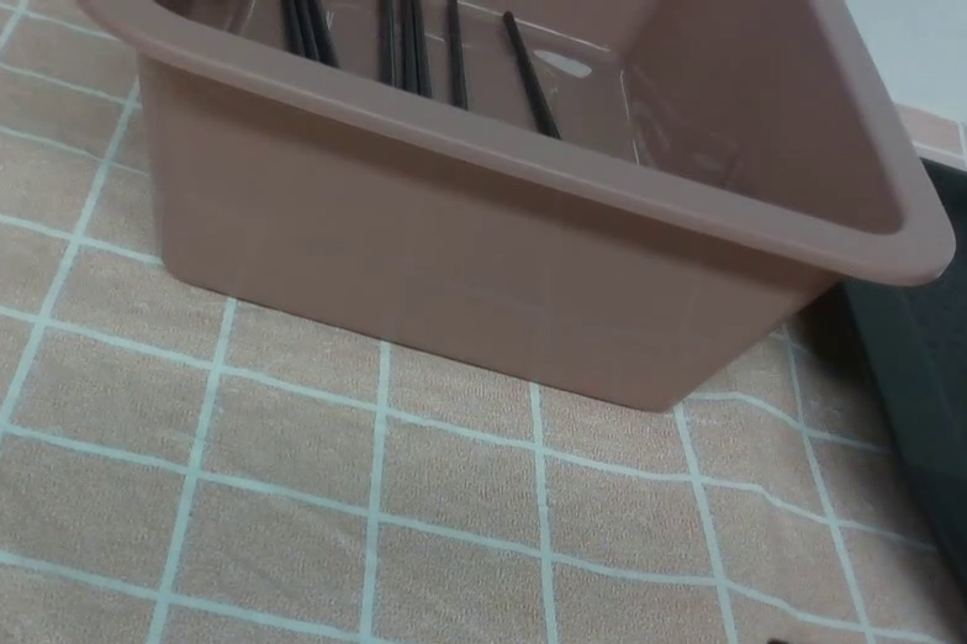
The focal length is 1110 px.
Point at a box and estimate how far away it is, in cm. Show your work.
Location: (474, 247)
Endpoints: (156, 206), (940, 206)
Size in pixels = 940 - 156 = 784 px
Physical size ≈ 19.8 cm
Distance from the camera = focal length * physical size / size in pixels = 1110 * 19.8 / 784 = 28.0 cm
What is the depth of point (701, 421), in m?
0.334
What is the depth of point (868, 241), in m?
0.263
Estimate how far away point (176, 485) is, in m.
0.256
